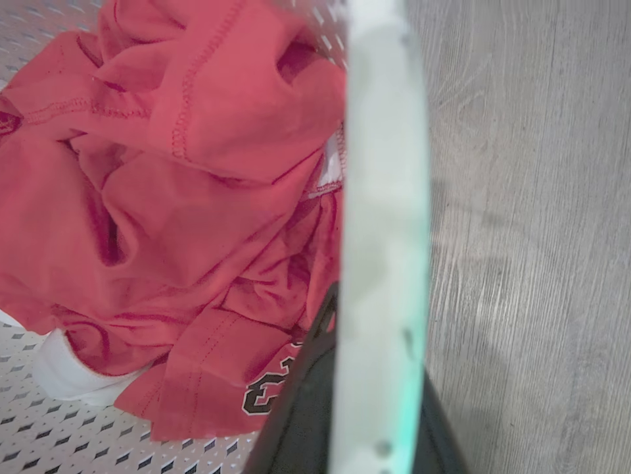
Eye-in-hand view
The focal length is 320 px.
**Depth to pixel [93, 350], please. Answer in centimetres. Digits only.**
18.1

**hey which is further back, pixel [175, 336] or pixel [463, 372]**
pixel [463, 372]

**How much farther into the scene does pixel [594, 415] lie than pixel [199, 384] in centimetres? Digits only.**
14.9

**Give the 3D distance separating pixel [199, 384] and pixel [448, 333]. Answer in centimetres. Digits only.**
26.1

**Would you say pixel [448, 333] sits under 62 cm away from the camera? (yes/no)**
Yes.

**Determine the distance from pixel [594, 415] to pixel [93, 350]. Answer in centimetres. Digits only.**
44.9

